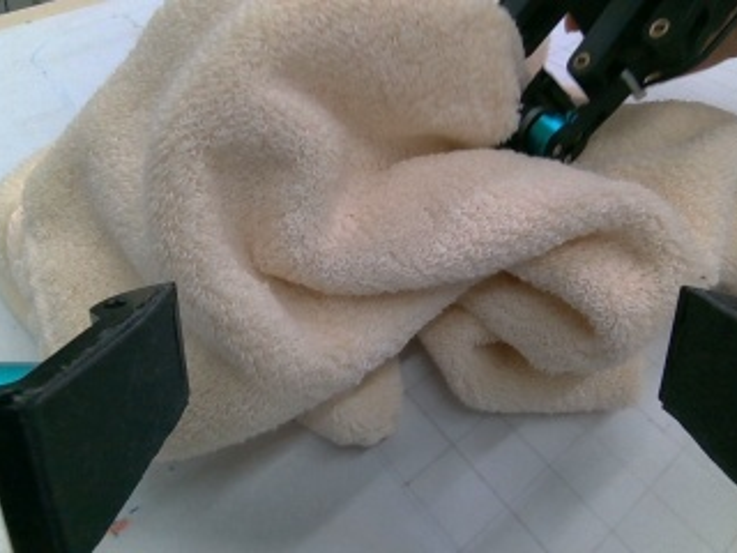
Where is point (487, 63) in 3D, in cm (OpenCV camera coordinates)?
(3.2, -5.8, 13.5)

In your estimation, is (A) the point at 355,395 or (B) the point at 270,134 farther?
(A) the point at 355,395

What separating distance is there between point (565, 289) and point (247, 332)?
85mm

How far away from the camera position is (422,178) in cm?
13.5

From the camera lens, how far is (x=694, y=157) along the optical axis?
0.489 ft

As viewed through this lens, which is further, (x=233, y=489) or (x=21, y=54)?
(x=21, y=54)

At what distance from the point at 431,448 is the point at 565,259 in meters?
0.076

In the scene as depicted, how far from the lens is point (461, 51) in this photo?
131mm

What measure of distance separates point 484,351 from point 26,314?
16.8 cm

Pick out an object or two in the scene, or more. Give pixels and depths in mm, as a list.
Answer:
- bunched towel (346, 208): 131 mm

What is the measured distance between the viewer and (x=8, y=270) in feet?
0.604

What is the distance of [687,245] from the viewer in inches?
4.85

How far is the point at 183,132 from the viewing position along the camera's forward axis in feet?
0.371

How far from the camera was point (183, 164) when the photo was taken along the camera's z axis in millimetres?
115

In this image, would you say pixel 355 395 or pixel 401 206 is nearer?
pixel 401 206

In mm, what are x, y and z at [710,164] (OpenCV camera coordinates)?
(102, -33, 147)

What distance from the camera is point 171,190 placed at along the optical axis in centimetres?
11.6

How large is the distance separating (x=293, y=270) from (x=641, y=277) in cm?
9.2
